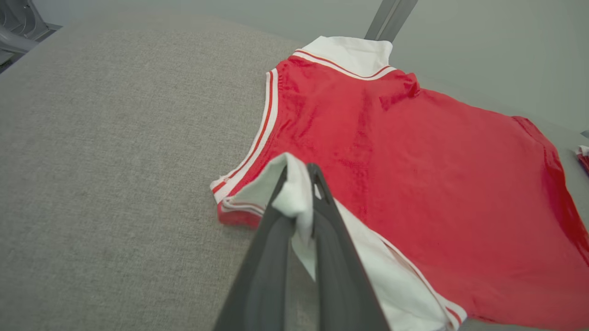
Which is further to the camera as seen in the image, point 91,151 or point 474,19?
point 474,19

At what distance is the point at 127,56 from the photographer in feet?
0.840

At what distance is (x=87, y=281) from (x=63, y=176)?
8.7 cm

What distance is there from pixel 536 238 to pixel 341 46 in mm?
350

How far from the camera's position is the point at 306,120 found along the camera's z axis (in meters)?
0.245

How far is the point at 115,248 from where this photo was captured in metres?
0.155

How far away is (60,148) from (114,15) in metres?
0.233

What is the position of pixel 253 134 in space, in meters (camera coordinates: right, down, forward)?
(-0.042, -0.024, 0.229)

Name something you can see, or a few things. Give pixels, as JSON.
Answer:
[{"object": "white cloth", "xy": [297, 198]}]

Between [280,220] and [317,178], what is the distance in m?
0.028

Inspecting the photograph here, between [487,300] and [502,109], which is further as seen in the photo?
[502,109]

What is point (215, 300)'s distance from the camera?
155 millimetres

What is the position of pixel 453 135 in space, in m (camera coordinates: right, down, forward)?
(0.216, -0.030, 0.302)

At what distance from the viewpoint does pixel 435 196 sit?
236mm

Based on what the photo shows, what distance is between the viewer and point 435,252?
204 mm

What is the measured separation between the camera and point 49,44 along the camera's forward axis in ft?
0.829

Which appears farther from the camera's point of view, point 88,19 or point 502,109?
point 502,109

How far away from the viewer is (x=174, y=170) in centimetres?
19.3
